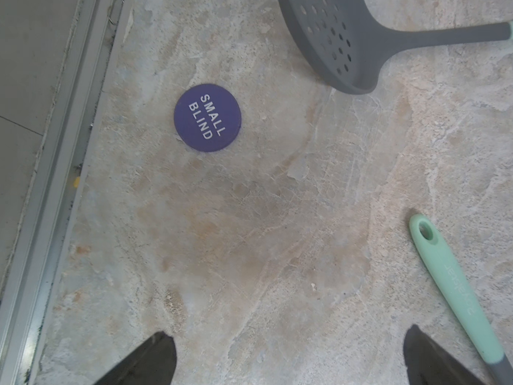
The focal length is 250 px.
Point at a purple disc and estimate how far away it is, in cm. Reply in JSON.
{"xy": [207, 117], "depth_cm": 17.7}
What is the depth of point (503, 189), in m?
0.195
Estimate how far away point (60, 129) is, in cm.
21.4
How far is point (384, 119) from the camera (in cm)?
19.3
